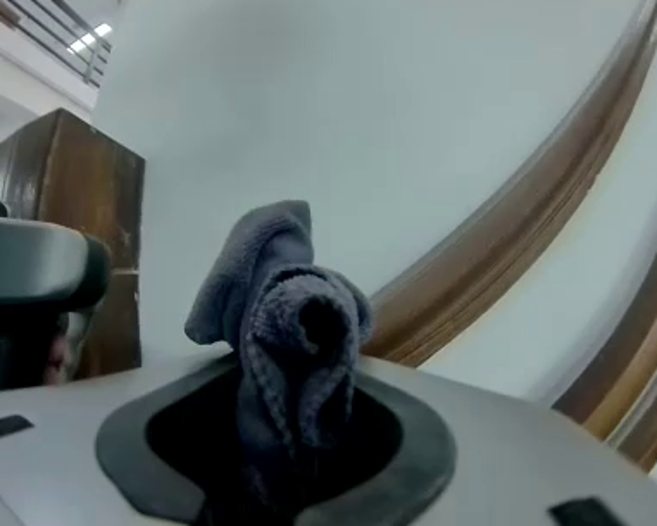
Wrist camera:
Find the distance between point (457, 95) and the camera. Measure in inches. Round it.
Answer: 10 in.
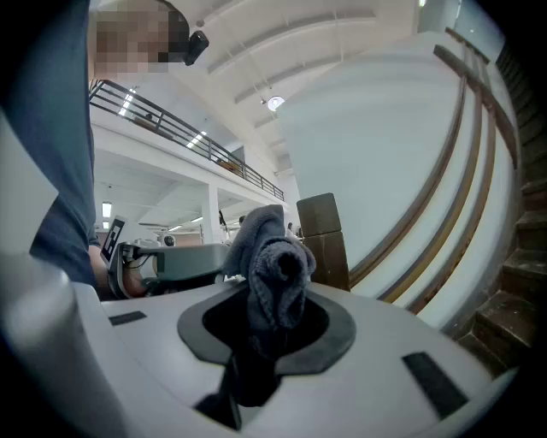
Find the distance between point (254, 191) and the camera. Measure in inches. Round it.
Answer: 150 in.
